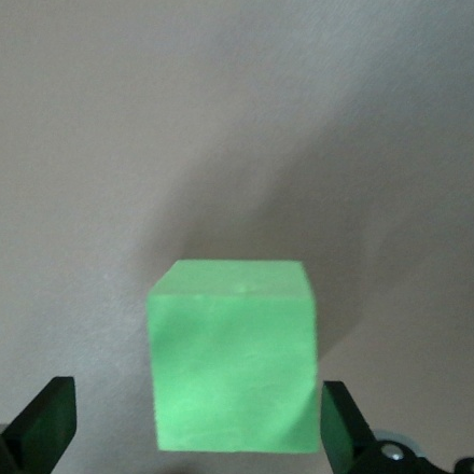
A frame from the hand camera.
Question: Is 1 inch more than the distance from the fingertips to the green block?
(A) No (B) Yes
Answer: A

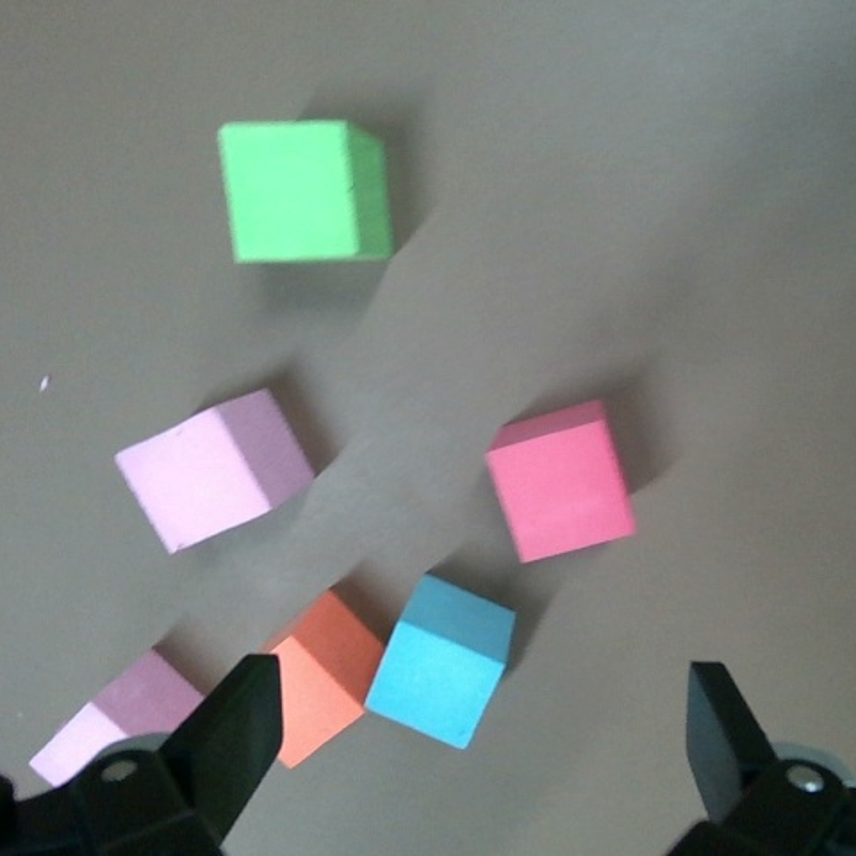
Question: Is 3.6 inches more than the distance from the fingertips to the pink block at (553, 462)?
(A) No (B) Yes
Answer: A

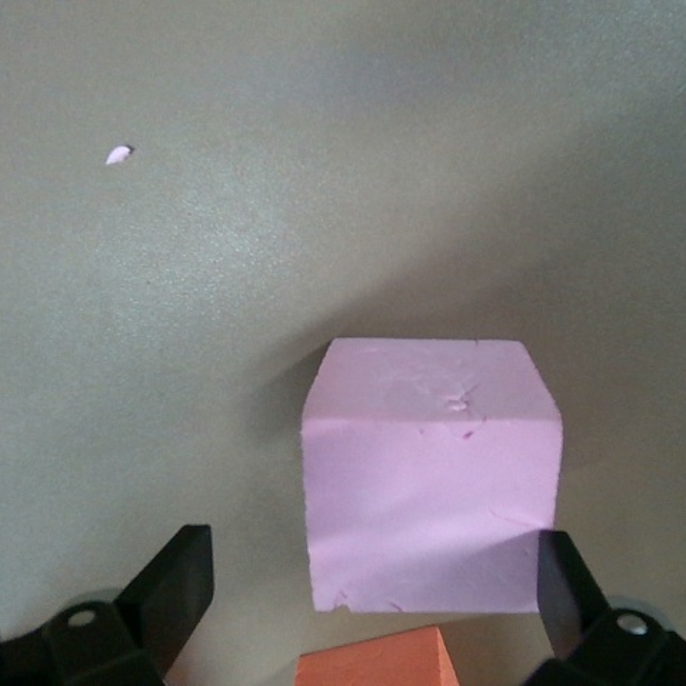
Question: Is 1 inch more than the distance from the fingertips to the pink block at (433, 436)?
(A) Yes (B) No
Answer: B

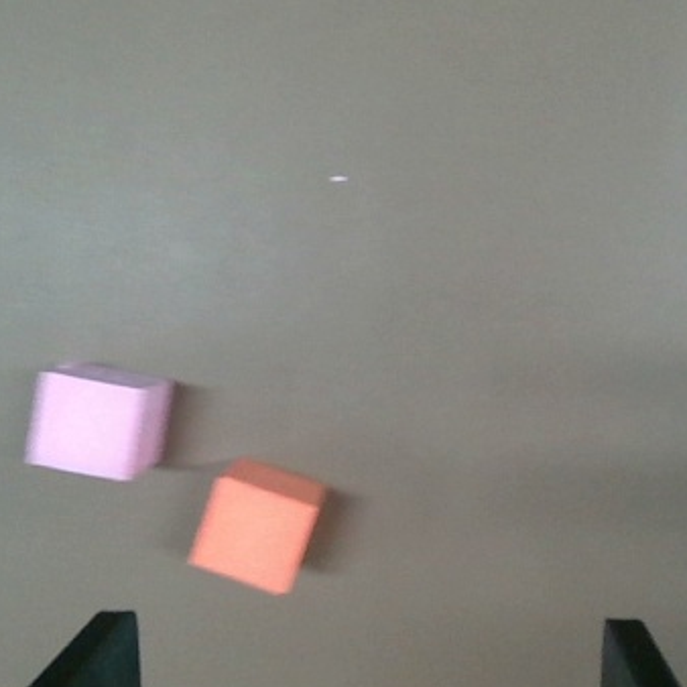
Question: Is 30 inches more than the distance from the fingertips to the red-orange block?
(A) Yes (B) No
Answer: A

